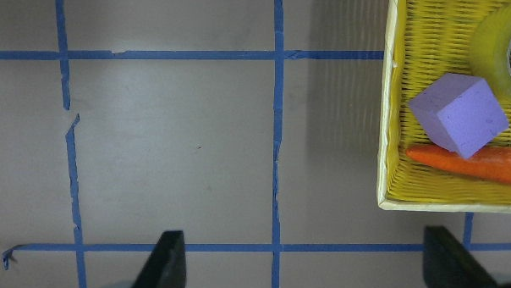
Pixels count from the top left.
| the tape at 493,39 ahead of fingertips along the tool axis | 9.8in |
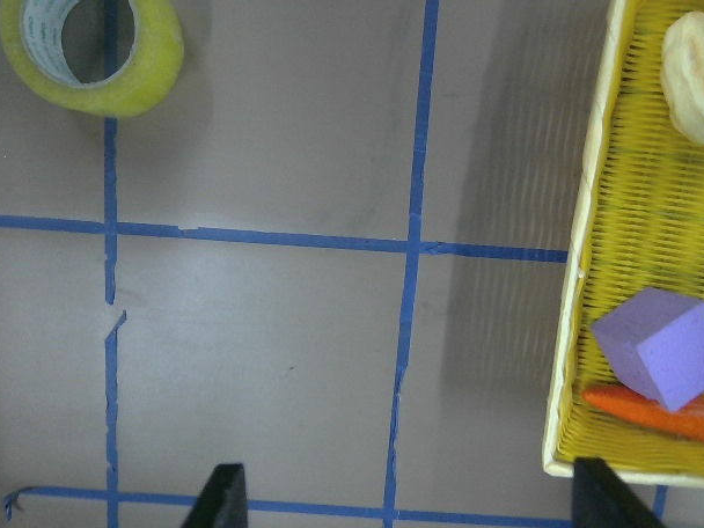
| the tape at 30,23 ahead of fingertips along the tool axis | 9.0in |
